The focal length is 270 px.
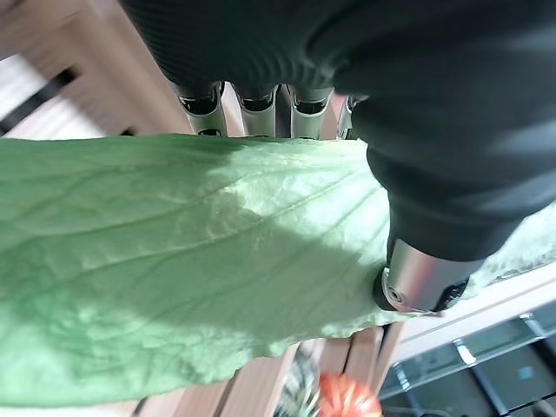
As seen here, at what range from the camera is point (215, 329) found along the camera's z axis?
11.7cm

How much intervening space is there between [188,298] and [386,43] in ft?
0.354

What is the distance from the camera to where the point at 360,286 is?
0.122 metres

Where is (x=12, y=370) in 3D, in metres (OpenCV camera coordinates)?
(-0.094, 0.051, 0.094)

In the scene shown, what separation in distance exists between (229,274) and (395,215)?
70 millimetres

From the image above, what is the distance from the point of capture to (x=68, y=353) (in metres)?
0.103

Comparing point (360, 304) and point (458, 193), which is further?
point (360, 304)

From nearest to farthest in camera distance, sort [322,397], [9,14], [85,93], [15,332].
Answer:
[15,332]
[9,14]
[85,93]
[322,397]

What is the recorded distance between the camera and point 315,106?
5.14 inches

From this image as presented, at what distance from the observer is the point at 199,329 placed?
0.115 meters

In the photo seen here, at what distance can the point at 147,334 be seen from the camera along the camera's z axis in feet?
0.372

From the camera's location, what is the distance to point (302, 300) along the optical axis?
120mm

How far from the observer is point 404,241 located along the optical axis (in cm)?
8.6

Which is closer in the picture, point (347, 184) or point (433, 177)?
point (433, 177)

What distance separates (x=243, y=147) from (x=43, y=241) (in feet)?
0.290

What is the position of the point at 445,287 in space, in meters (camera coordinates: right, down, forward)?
(0.053, 0.021, 0.090)

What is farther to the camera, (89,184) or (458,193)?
(89,184)

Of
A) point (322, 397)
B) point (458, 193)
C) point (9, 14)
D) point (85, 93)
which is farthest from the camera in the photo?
point (322, 397)

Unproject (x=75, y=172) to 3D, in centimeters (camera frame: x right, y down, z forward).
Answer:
(-8.5, -2.1, 11.1)

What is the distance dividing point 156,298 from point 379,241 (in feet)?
0.328

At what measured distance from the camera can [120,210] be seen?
0.110 metres

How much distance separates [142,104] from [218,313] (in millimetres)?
322

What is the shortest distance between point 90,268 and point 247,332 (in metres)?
0.069
